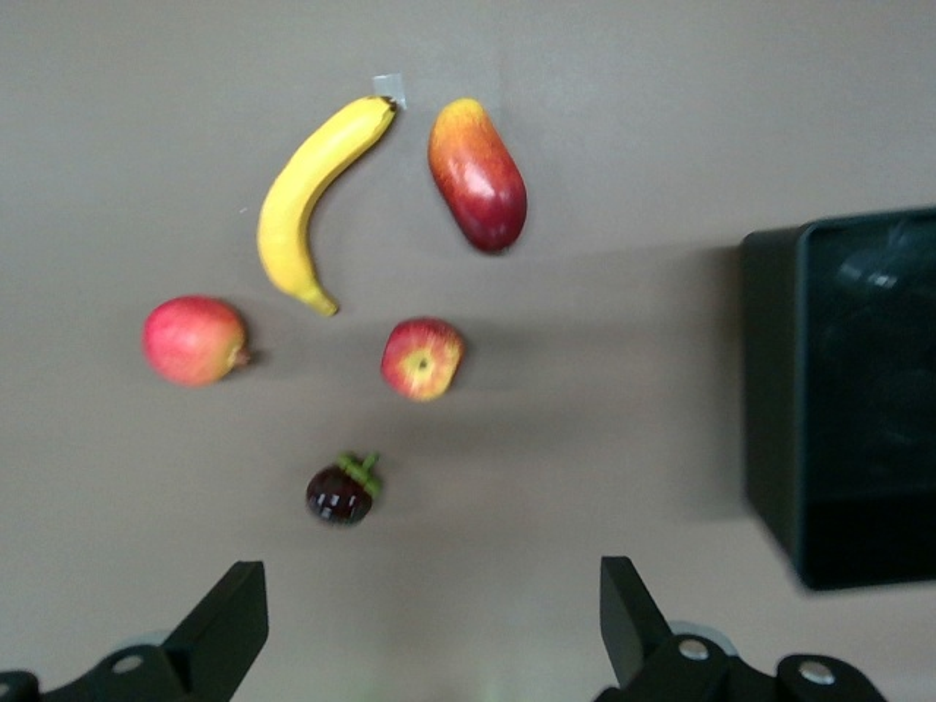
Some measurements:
depth to the banana ... 44.9 cm
width (the apple at pixel [424, 350]) ... 6.0 cm
distance between the banana at pixel [356, 127] and the apple at pixel [424, 350] ... 18.5 cm
